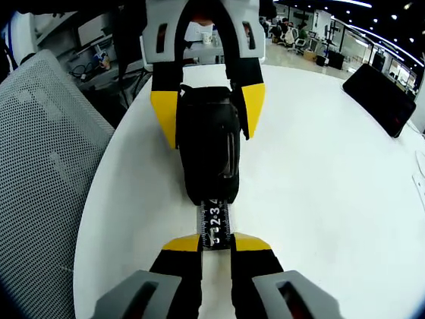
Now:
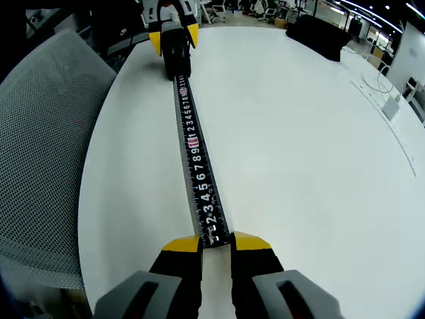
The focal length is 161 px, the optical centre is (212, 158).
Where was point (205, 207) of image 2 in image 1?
moved
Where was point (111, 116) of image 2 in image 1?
[95, 248]
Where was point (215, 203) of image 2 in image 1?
moved
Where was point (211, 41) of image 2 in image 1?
hidden
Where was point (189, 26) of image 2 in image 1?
[244, 90]
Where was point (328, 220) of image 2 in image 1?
out of view
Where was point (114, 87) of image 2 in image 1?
[102, 167]
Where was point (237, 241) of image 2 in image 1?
on the gripper
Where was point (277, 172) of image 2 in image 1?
out of view
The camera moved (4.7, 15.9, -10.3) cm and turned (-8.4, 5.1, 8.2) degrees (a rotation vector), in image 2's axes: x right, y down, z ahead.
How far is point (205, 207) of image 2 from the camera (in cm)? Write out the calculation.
Same point in image 1: it moved, so can't triangulate
Depth by eye ≈ 13.2 cm
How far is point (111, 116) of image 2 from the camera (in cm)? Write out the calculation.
Same point in image 1: (95, 248)
Lens distortion: too large to triangulate
Depth by eye ≈ 21.7 cm
